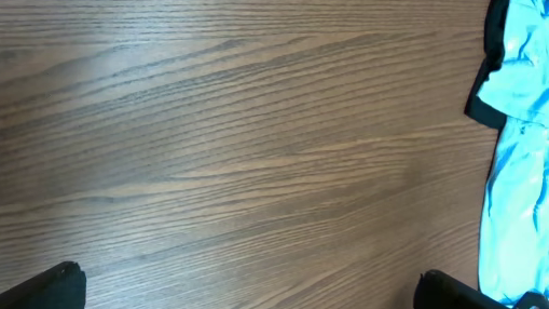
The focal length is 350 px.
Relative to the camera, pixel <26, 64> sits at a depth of 25.4 centimeters.
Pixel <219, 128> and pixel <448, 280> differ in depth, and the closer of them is pixel <448, 280>.
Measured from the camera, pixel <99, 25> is 27.2 centimeters away.
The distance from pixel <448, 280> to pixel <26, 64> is 30.2 centimeters.
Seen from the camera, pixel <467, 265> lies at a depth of 59.0 centimeters.
